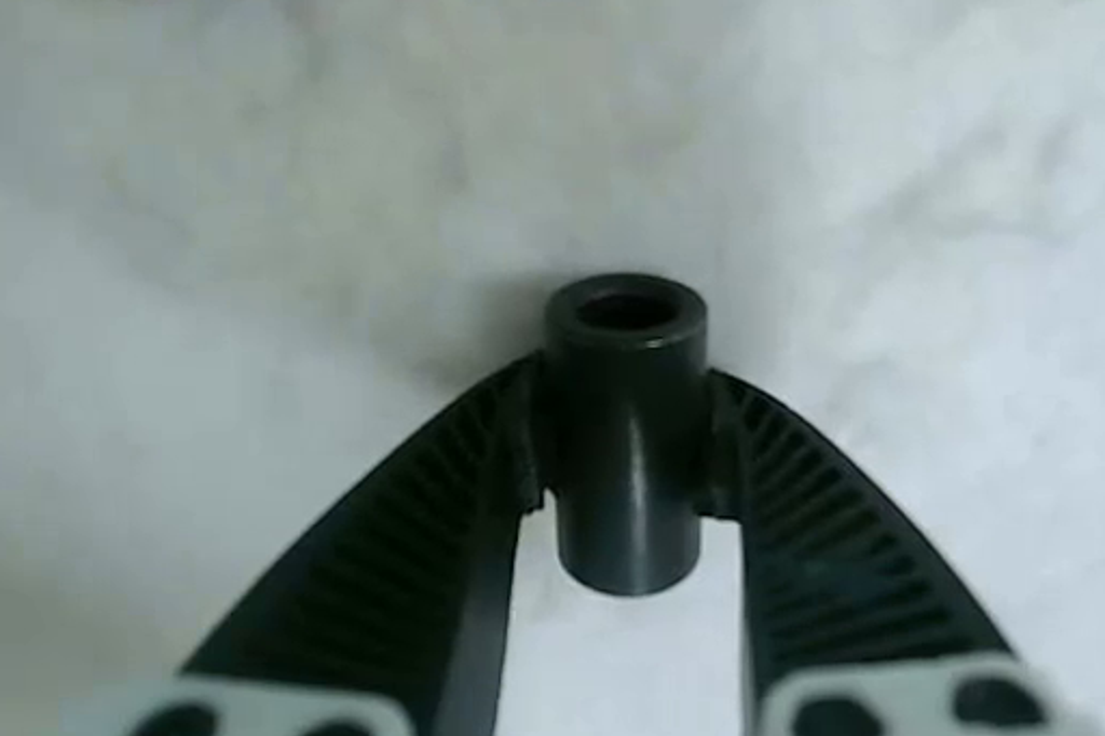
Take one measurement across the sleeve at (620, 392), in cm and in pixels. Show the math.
Physical size ≈ 4.4 cm
Endpoints: (620, 273), (620, 596)
Size in the image = 596 - 273 = 323 px
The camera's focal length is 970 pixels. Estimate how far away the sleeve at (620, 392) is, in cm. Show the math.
Depth = focal length · physical size / size in the image = 970 · 4.4 / 323 = 13.2 cm
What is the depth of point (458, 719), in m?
0.088
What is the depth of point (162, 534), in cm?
14.5
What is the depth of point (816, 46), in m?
0.118
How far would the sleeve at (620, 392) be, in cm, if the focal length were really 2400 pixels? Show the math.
Depth = focal length · physical size / size in the image = 2400 · 4.4 / 323 = 32.7 cm
